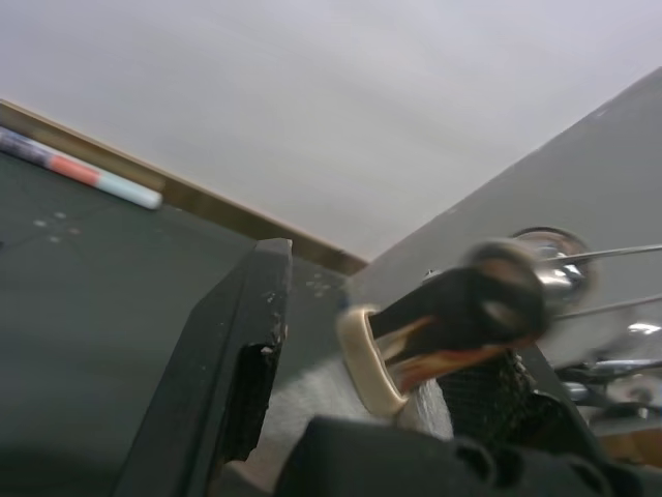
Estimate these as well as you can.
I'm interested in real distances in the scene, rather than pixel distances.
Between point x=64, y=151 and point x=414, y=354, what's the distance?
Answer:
96.5 cm
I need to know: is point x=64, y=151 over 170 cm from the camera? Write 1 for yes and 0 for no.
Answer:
0
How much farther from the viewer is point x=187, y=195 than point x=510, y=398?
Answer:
85.9 cm
